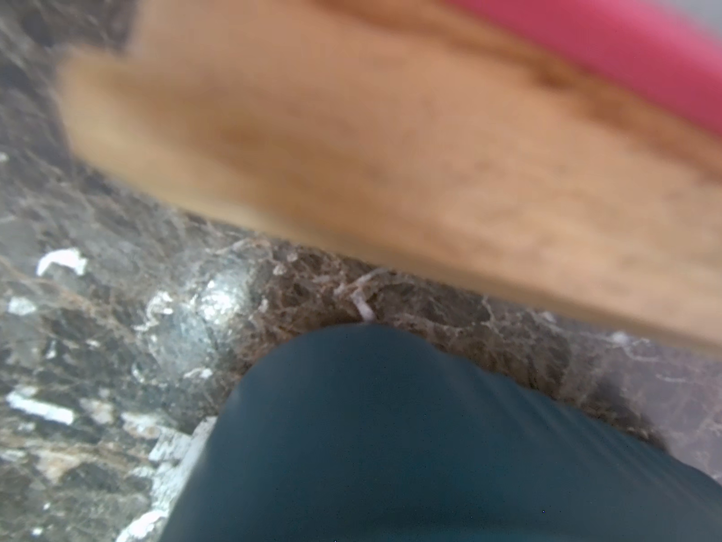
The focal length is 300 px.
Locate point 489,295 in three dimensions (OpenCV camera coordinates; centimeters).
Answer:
(4.1, 0.7, 9.7)

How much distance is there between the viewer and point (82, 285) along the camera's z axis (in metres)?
0.083

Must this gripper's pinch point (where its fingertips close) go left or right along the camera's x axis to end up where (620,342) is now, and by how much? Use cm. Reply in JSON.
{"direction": "right", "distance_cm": 9.3}

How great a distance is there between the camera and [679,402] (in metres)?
0.124

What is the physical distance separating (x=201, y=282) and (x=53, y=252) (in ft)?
0.118

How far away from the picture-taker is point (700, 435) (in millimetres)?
134

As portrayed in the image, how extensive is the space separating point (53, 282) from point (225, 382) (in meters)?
0.053

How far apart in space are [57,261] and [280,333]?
0.060m

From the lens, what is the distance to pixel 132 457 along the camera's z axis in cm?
10.7

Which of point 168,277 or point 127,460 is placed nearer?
point 168,277

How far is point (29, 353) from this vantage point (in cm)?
8.9

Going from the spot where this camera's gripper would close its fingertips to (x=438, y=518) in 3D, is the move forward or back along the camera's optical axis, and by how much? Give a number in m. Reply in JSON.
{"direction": "back", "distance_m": 0.045}

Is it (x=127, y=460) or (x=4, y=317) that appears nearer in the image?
(x=4, y=317)

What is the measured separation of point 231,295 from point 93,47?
0.059m

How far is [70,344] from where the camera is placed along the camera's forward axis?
3.51 inches

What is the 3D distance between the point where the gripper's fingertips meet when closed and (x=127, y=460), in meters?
0.085

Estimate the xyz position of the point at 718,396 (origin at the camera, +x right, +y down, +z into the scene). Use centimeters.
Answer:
(14.9, 4.9, 12.5)

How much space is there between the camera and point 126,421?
101 mm

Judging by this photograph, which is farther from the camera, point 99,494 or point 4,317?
point 99,494

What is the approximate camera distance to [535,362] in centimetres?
10.9

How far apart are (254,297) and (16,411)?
8.5cm

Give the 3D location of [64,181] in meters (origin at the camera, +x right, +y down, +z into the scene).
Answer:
(-0.071, -0.020, 0.073)

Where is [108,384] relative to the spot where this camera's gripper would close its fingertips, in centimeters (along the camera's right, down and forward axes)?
(-8.0, -1.7, 0.0)

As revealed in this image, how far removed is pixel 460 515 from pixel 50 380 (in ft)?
0.393

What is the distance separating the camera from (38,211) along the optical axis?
0.246 feet
